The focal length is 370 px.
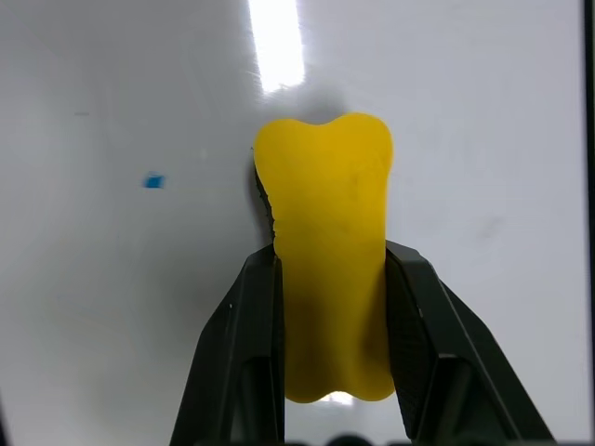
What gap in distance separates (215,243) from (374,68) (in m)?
0.07

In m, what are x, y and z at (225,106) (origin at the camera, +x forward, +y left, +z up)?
(0.102, 0.019, 0.033)

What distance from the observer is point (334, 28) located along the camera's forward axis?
102 millimetres

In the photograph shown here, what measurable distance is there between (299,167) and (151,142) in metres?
0.04

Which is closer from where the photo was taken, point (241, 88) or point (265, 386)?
point (265, 386)

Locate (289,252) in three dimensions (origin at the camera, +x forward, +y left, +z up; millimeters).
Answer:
(83, 1, -7)

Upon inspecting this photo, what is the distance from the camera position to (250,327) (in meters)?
0.07

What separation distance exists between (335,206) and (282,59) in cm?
4.8

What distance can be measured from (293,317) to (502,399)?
4.3cm

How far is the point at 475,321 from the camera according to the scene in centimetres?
6.7

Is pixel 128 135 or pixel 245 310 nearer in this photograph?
pixel 245 310

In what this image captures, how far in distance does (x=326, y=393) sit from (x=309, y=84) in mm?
83

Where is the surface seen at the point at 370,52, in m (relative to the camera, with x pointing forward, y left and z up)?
(0.105, -0.023, 0.049)

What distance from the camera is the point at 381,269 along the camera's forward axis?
3.31 inches

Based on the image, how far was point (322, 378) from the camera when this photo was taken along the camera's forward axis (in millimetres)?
86

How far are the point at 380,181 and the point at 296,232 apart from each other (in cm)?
2.3

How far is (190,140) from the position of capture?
4.00 inches

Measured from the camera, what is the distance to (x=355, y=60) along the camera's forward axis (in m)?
0.10

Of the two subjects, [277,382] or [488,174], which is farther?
[488,174]

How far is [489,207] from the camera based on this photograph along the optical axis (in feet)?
0.39

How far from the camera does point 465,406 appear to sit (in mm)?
61
